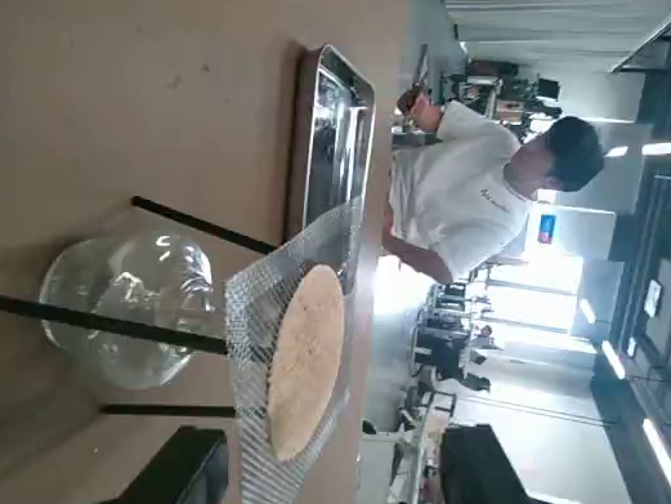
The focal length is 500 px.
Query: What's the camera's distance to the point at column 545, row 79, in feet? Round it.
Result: roughly 19 feet
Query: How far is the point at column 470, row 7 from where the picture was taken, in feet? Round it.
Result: roughly 16 feet
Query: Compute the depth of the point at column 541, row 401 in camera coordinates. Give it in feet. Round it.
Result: roughly 18 feet
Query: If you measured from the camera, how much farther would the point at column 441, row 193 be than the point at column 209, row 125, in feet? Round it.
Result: roughly 4 feet
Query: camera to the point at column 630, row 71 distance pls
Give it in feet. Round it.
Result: roughly 18 feet
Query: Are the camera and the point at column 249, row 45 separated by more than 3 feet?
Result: nope
